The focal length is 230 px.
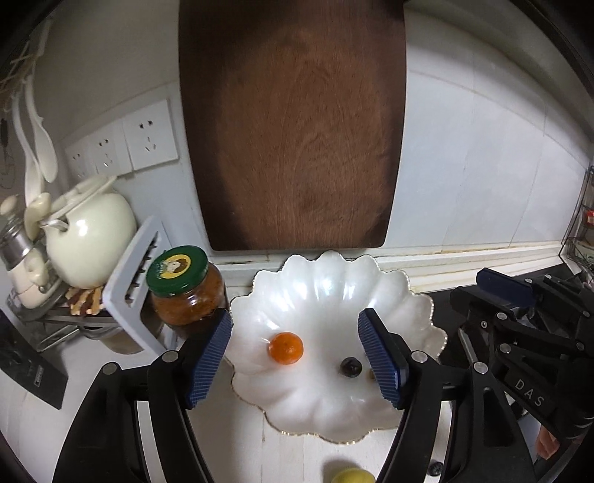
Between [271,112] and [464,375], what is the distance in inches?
10.92

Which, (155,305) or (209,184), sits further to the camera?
(209,184)

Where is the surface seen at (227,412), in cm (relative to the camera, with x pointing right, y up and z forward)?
(-8.7, -21.1, 23.5)

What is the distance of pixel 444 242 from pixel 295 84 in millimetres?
381

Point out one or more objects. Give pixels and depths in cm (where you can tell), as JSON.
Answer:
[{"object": "dark round fruit", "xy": [351, 367], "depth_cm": 25.5}, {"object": "brown cutting board", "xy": [293, 130], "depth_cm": 23.6}, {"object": "cream teapot", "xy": [89, 234]}, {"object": "green-lidded jar", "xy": [184, 290], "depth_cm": 22.5}, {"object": "white rack", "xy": [130, 282], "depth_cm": 22.1}, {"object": "yellow-green fruit", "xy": [351, 476]}]

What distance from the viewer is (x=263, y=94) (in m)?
0.209

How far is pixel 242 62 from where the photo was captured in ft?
0.599

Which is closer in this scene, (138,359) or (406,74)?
(406,74)

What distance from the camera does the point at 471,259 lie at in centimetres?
38.9

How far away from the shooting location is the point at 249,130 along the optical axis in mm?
235

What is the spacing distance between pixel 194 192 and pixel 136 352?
28.5cm

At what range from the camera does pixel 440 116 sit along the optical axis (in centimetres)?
23.5

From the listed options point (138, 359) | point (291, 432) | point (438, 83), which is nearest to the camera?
point (291, 432)

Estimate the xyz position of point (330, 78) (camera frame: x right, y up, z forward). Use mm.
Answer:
(40, 191, 197)

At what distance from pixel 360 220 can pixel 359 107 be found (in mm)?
153

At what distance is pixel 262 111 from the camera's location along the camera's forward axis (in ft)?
0.725

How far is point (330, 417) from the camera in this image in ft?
0.704

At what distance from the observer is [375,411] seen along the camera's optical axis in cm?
21.0
